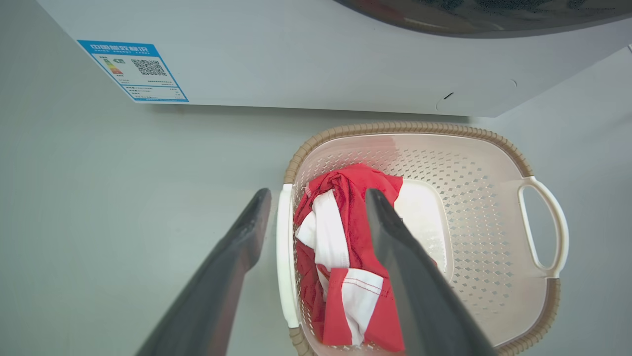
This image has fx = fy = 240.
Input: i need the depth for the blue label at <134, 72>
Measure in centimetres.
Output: 25.9 cm
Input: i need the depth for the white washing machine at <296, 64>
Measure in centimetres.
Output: 27.6 cm
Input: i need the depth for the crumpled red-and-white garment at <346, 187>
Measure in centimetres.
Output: 28.1 cm
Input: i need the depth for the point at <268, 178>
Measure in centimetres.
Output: 36.5 cm
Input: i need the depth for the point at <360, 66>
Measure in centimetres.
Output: 28.3 cm
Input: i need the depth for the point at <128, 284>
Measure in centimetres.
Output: 28.9 cm
